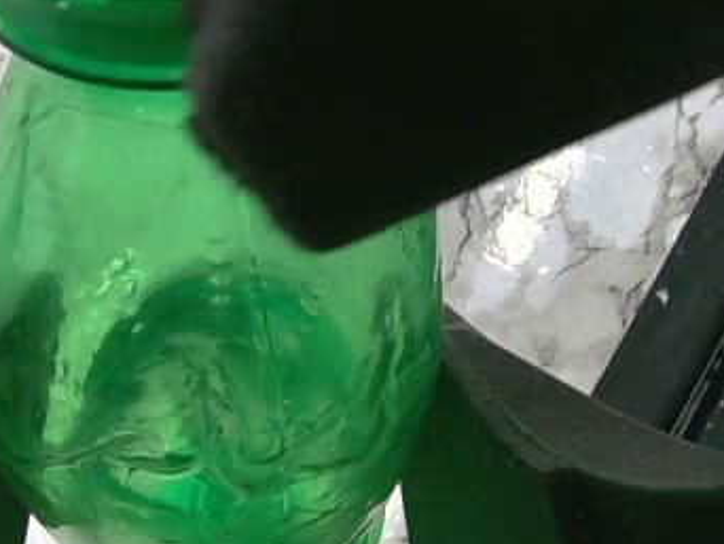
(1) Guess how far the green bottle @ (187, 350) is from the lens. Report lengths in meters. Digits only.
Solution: 0.080
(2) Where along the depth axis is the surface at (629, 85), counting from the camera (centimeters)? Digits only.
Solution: 3.5
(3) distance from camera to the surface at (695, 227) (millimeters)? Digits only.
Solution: 302
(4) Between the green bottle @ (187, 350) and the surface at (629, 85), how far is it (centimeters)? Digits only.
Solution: 5.5
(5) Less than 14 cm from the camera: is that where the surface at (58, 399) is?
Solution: Yes
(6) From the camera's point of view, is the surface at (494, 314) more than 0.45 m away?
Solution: No
